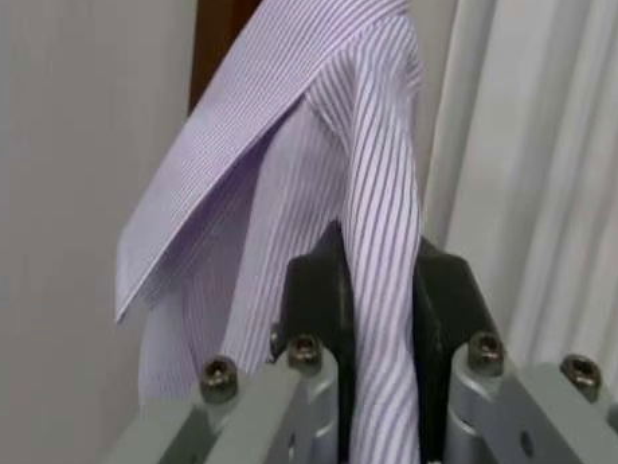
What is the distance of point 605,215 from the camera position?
450mm

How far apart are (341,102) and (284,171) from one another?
0.083 feet

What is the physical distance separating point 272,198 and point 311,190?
0.014m

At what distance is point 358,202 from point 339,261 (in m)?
0.013

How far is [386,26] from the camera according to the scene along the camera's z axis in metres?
0.141

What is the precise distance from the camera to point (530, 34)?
499mm

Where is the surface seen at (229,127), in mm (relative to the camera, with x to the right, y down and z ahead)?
(-29, -28, 161)

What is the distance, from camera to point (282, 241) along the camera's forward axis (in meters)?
0.146

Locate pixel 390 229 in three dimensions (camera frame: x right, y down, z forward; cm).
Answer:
(2.1, 0.0, 11.3)

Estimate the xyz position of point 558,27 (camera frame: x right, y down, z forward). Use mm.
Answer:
(278, -170, 478)

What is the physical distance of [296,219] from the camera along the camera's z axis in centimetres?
14.5

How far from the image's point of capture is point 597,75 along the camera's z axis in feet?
1.482

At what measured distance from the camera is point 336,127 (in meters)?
0.139

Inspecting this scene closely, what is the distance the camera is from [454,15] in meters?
0.569

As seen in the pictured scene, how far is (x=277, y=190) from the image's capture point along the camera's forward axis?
14.7 centimetres

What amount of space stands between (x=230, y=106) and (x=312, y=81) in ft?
0.119

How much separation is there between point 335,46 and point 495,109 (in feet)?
1.490
